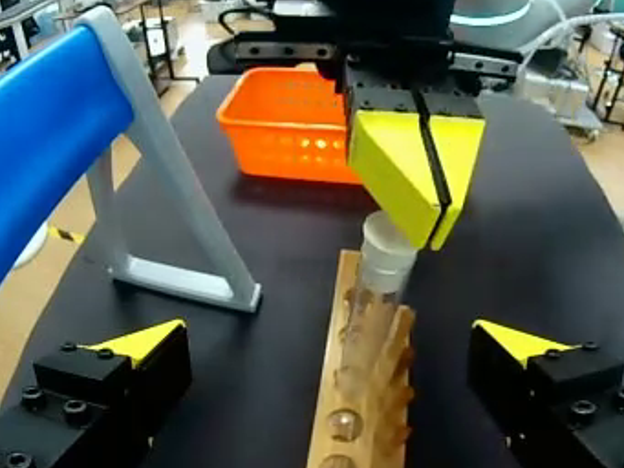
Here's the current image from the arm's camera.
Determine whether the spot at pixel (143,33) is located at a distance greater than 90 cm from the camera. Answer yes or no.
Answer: yes
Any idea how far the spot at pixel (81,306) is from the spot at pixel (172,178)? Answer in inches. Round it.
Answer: About 9 in apart.
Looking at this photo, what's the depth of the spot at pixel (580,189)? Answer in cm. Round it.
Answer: Around 47 cm.
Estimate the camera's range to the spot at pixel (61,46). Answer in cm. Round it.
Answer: Looks like 16 cm.
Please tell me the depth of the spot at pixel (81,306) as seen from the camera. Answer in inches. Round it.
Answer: 14 in, roughly.
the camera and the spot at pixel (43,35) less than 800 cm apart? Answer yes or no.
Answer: yes
